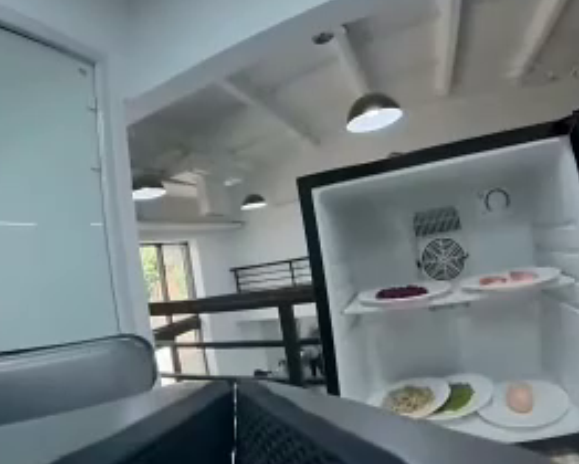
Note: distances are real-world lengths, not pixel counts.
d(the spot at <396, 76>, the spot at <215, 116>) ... 2745 millimeters
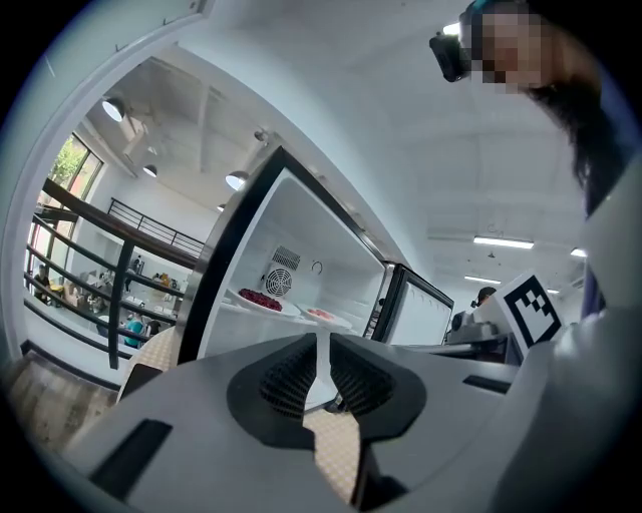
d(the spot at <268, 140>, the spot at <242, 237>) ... 3048 millimeters
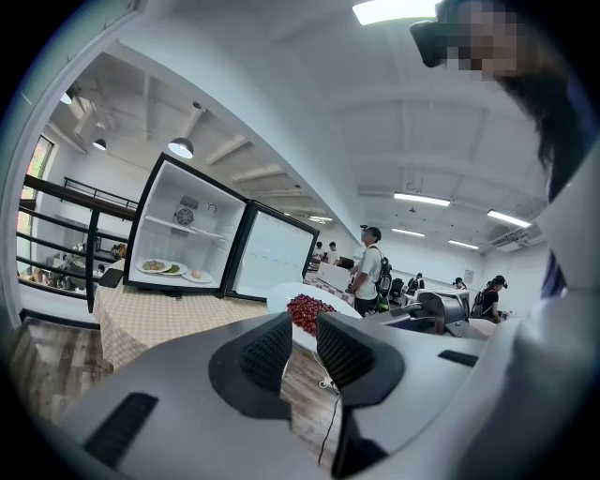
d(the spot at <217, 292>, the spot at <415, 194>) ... 3445 millimeters
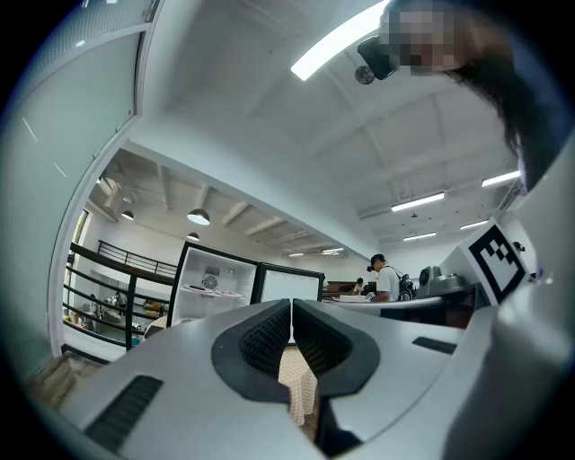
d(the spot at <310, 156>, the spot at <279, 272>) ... 2863 millimeters
